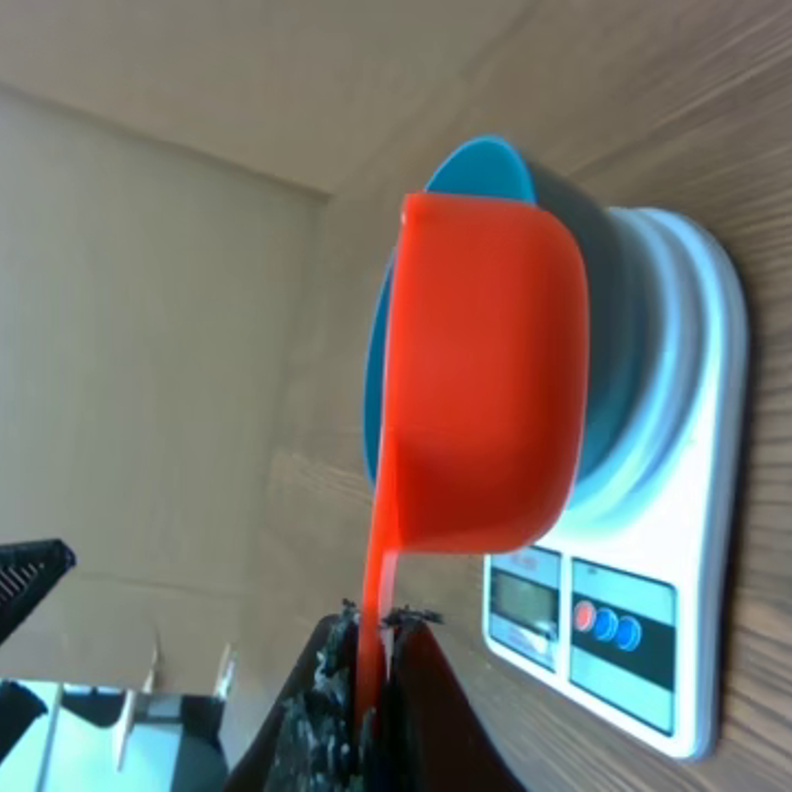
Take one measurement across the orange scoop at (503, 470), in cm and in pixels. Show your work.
Physical size ≈ 2.8 cm
Edges: (379, 458), (572, 477)
Apparent size = √((572 - 379)² + (477 - 458)²) = 194 px
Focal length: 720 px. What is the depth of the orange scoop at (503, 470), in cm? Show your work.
Depth = focal length × physical size / apparent size = 720 × 2.8 / 194 = 10.4 cm
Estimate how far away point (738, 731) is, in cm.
24.9
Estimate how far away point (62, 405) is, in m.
0.987
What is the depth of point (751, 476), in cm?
26.7
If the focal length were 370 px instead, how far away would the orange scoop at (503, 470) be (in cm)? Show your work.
Depth = focal length × physical size / apparent size = 370 × 2.8 / 194 = 5.3 cm
